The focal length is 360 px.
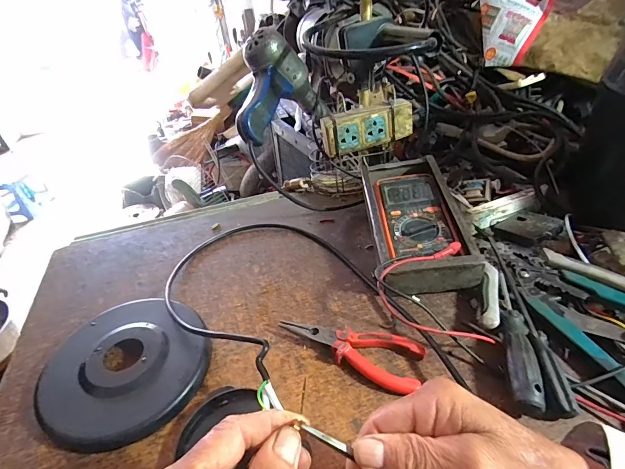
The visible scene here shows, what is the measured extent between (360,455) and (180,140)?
2.24 m

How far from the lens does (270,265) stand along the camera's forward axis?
1.591 ft

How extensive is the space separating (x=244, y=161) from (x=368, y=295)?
63.66 inches

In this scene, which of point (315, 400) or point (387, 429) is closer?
point (387, 429)

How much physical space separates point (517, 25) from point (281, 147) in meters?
0.69

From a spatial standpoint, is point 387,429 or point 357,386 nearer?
point 387,429

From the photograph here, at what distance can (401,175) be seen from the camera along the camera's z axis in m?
0.54

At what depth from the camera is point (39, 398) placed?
327mm

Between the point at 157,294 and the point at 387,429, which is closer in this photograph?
the point at 387,429

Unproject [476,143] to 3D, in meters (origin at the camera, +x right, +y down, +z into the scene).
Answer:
(0.247, -0.137, 0.557)

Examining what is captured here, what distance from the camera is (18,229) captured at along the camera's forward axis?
209.8 centimetres

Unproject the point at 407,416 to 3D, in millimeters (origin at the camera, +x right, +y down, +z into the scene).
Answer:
(55, 106, 215)

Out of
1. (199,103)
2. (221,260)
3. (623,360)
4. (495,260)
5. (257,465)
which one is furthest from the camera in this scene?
(199,103)

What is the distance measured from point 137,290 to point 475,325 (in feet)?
1.31

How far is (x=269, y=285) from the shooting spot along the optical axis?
454 mm

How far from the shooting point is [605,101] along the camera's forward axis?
17.35 inches

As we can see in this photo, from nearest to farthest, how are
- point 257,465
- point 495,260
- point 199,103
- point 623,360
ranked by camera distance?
point 257,465
point 623,360
point 495,260
point 199,103

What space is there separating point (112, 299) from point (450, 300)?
40.6cm

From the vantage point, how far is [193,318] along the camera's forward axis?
395 millimetres

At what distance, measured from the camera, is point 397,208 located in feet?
1.58

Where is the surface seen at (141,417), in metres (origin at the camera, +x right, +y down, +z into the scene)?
(-0.149, 0.159, 0.314)

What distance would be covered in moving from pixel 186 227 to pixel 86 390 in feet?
0.92

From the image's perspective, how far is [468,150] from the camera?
55.5cm
